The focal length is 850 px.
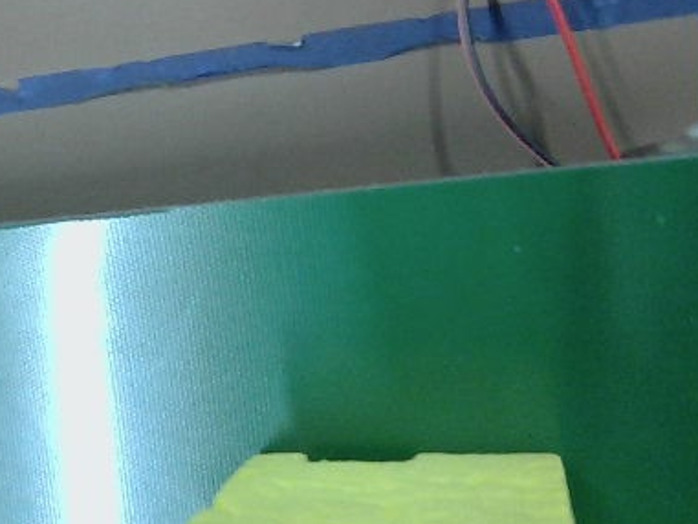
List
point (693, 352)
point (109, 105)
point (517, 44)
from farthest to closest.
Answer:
point (109, 105) → point (517, 44) → point (693, 352)

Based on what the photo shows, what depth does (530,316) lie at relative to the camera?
0.544 feet

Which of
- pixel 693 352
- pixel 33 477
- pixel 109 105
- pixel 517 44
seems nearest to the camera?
pixel 693 352

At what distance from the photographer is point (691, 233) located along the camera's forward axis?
0.160m

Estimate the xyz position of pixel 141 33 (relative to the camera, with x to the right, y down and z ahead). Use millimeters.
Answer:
(-61, -67, 246)

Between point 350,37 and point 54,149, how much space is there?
96 mm

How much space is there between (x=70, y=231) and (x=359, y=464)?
8.0 centimetres

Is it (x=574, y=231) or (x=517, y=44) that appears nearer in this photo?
(x=574, y=231)

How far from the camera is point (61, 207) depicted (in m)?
0.255

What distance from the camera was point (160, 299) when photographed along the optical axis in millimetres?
179

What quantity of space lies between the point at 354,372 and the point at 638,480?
5.7 centimetres

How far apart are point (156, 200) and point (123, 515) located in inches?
3.91

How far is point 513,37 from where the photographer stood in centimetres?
22.8

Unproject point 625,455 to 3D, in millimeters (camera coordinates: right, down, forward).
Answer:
(52, 37, 165)

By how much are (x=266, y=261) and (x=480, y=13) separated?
100 mm

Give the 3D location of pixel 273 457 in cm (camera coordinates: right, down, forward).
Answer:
(-1.6, 4.1, 17.5)

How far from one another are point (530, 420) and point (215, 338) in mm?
66

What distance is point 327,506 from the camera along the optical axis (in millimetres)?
147

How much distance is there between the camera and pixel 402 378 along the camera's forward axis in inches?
6.75

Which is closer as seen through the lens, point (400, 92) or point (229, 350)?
point (229, 350)

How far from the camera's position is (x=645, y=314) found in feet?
0.532

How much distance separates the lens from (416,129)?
0.234 meters

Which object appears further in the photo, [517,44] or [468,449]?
[517,44]
